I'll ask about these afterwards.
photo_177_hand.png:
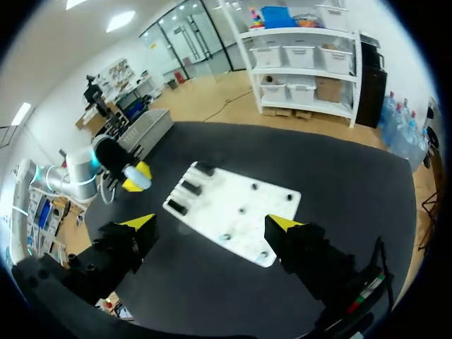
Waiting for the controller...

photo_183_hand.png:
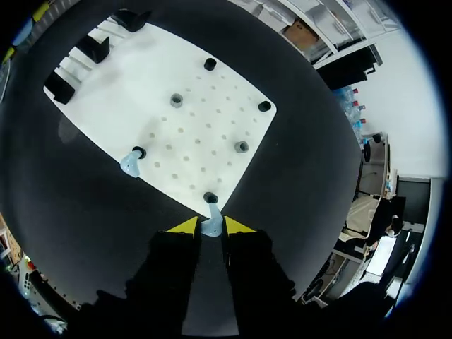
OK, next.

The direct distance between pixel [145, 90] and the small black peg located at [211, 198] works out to 12.7 cm.
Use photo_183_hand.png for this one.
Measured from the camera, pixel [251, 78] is 16.9 cm away.
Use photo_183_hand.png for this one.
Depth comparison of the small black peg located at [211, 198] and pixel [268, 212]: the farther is pixel [268, 212].
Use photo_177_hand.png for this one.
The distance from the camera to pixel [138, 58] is 306.4 cm.
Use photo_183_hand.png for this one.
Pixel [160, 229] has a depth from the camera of 14.0 cm.
